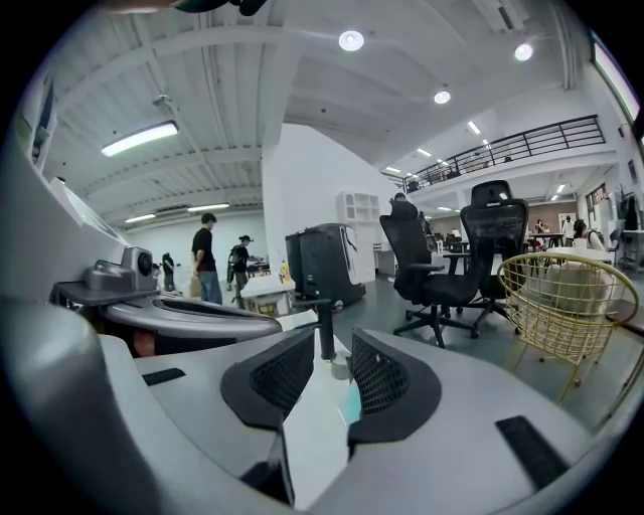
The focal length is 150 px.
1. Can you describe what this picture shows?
A fisheye view past a gripper with two dark fingers shows a bright, white-walled indoor workspace with black office chairs, a yellow wire-frame chair, a few people standing and a railed upper level.
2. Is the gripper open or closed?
Open
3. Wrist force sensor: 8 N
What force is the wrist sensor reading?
8 N
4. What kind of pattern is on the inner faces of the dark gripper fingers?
A mesh-like grid of small holes
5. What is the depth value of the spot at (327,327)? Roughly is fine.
approx. 0.4 m
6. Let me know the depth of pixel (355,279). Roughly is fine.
approx. 1.9 m
